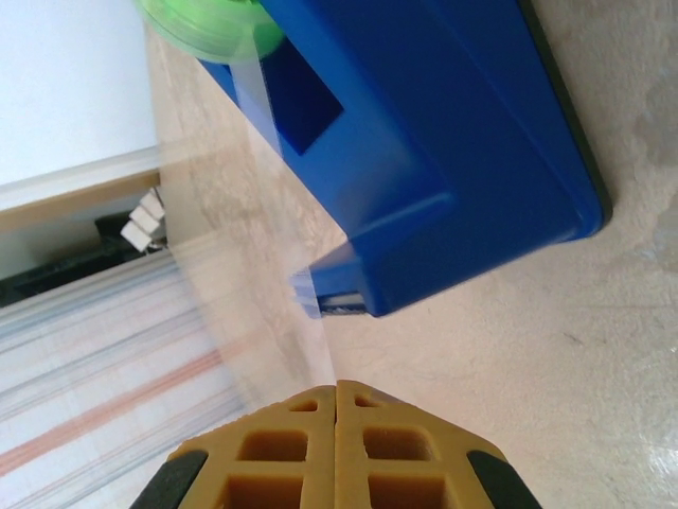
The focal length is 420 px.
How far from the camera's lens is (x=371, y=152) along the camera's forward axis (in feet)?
0.306

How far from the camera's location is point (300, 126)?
0.376 feet

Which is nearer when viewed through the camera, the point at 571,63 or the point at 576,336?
the point at 571,63

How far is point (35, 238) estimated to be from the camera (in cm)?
339.2

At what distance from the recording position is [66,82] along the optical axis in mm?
487

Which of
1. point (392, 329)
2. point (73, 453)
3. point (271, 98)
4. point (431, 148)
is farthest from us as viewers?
point (73, 453)

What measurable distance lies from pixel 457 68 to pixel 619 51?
0.036m

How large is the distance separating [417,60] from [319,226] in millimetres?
166

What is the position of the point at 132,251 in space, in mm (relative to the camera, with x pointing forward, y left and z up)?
(3611, 1770, 1)

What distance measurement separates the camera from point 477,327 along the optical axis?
0.163m

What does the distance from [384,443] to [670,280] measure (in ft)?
0.263

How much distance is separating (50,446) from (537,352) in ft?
3.020

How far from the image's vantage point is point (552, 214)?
0.095 meters

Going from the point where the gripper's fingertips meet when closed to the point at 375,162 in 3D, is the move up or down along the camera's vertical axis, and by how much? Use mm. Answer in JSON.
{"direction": "up", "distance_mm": 54}

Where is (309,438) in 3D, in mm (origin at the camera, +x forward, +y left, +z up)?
(69, 4, -31)

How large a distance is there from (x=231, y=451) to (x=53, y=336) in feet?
3.093

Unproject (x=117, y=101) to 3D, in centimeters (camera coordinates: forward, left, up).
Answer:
(55.1, 29.2, 20.0)

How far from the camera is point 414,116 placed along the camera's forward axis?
0.084 m

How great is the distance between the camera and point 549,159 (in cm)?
9.4

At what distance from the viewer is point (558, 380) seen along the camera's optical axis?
13.8cm

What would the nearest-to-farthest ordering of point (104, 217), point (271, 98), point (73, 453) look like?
point (271, 98) → point (73, 453) → point (104, 217)

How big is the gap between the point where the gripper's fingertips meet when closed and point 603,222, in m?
0.075

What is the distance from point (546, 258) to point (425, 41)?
0.075 m

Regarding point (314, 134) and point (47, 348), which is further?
point (47, 348)

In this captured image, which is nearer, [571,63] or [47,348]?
[571,63]

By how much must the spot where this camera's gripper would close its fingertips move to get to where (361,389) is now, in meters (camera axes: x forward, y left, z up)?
(-0.008, -0.005, 0.005)

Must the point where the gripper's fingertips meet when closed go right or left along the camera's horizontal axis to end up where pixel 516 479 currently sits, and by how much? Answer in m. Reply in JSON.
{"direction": "right", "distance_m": 0.024}
